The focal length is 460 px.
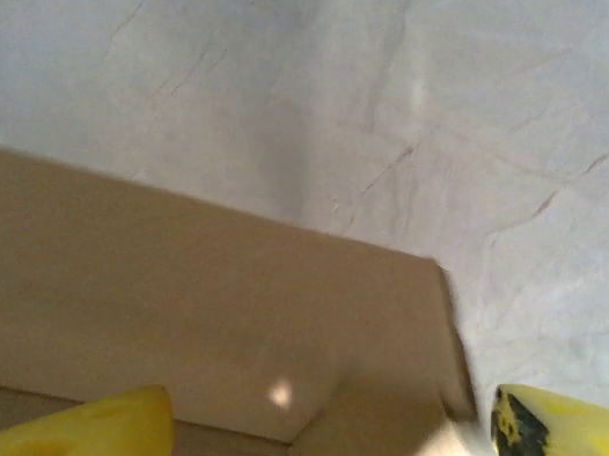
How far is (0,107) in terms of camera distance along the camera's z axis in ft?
0.694

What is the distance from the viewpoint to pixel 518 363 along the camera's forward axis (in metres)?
0.188

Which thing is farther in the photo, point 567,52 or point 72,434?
point 567,52

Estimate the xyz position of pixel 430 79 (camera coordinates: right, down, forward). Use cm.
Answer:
(4.5, -5.3, 16.1)

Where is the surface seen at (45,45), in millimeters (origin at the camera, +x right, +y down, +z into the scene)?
(-108, -76, 195)

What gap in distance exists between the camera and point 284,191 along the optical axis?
7.46 inches

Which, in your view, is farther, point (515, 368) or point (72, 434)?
point (515, 368)

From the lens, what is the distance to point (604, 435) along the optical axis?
0.219 feet

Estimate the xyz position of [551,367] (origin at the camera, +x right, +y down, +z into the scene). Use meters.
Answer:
(0.104, 0.059, 0.184)

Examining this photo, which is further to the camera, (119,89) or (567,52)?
(119,89)

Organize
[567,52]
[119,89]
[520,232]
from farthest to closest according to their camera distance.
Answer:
[119,89] > [520,232] > [567,52]

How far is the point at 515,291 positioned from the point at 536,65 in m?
0.085

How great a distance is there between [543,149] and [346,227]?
79 millimetres

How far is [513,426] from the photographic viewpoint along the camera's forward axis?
0.266ft

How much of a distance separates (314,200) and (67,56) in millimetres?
120

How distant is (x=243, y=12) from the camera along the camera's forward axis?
170 mm

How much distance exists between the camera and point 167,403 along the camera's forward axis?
9.3 centimetres

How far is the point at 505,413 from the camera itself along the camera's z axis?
0.084 m

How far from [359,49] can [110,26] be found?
0.101 m

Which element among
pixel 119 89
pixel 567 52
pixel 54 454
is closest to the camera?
pixel 54 454

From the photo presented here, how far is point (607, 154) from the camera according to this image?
0.504 feet
